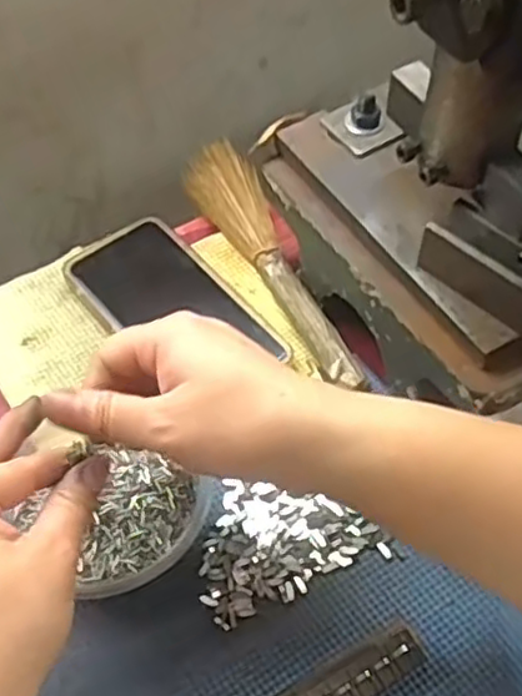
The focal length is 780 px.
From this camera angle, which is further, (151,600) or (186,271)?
(186,271)

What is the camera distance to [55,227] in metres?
0.721

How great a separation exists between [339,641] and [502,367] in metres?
0.163

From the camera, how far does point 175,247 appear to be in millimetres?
534

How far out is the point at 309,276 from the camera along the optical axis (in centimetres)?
49.7

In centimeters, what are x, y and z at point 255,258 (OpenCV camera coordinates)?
(-0.4, -5.6, 52.8)

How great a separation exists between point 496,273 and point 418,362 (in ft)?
0.219

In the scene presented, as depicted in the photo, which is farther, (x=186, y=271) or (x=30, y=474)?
(x=186, y=271)

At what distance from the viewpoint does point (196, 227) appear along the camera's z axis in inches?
22.56

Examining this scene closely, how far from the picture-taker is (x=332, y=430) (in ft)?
0.965

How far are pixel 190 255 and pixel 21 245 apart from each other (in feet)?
0.846

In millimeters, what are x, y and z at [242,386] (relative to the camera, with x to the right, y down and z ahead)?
(-7, 15, 300)

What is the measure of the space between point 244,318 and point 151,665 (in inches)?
8.64

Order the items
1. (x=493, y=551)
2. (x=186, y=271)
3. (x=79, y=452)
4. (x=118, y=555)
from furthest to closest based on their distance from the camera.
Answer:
(x=186, y=271), (x=118, y=555), (x=79, y=452), (x=493, y=551)

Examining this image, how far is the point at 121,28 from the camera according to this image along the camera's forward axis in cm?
61.6

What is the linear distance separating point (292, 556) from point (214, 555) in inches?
1.65

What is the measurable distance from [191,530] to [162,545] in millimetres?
22

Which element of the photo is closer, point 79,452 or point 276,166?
point 79,452

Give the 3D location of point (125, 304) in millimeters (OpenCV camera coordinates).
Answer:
(-85, -25, 499)

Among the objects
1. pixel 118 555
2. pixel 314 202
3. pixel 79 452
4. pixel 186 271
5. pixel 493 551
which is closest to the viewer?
pixel 493 551

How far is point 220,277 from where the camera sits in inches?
20.47

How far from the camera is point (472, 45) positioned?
33.7cm

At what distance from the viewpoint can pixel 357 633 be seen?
38.1 centimetres
